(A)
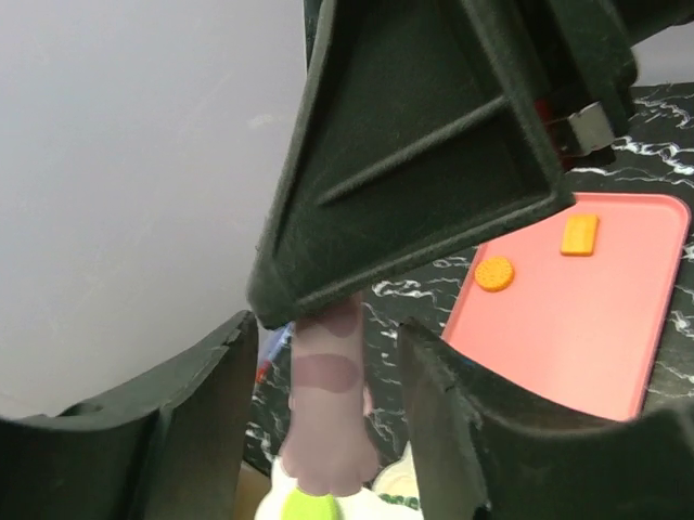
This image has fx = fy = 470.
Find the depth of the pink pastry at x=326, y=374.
12.8 centimetres
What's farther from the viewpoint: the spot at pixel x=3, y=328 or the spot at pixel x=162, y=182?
the spot at pixel x=162, y=182
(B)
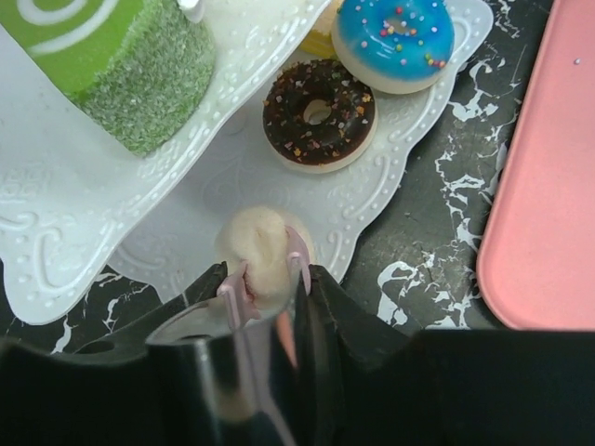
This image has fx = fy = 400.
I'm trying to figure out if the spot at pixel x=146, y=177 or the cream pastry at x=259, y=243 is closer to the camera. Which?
the spot at pixel x=146, y=177
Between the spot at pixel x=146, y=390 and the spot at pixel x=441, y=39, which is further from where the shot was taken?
the spot at pixel x=441, y=39
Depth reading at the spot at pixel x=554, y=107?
22.9 centimetres
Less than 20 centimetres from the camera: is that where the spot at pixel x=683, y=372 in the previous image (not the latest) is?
nope
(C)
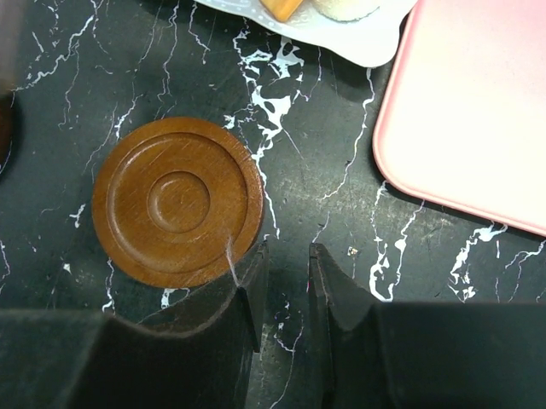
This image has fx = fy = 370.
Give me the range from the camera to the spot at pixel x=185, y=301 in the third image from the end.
67.7 centimetres
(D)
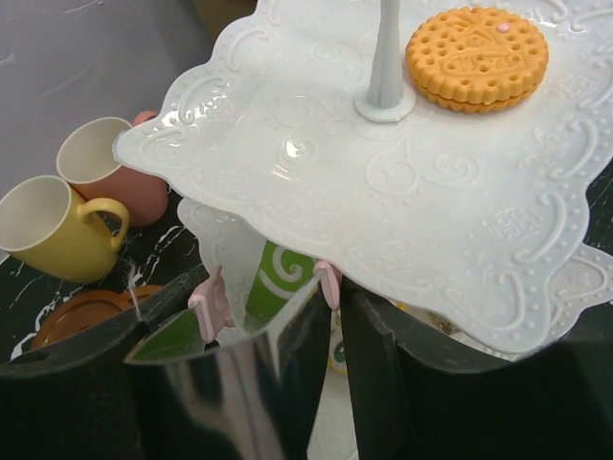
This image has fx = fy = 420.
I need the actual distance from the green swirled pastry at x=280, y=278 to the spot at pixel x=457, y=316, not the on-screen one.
11.8 centimetres
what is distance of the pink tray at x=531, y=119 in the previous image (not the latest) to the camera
23.1 centimetres
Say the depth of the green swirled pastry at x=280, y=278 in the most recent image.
21.3 centimetres
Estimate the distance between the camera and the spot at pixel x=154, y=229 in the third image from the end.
26.8 centimetres
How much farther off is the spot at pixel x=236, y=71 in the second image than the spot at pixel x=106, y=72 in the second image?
2.8 centimetres
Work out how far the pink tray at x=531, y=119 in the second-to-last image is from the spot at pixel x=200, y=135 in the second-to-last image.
21.9 centimetres
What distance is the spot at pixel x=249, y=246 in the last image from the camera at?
26.1 centimetres
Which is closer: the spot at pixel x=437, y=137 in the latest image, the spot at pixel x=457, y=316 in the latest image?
the spot at pixel x=457, y=316 in the latest image
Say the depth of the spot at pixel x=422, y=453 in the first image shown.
12.1 centimetres
